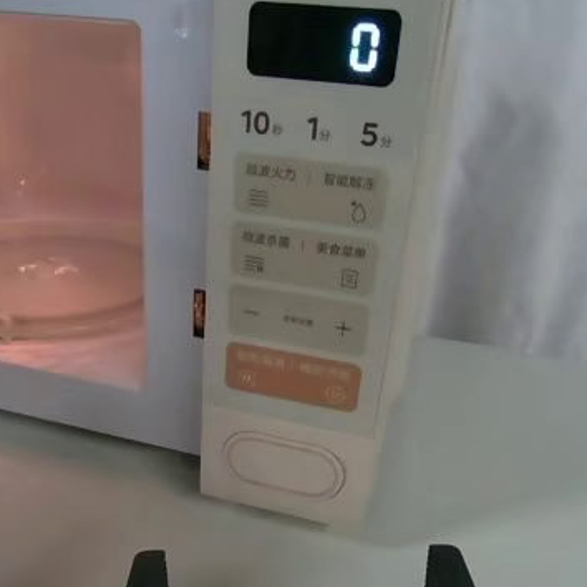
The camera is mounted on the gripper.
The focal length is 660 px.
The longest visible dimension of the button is 0.057 metres.
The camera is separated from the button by 0.302 metres.
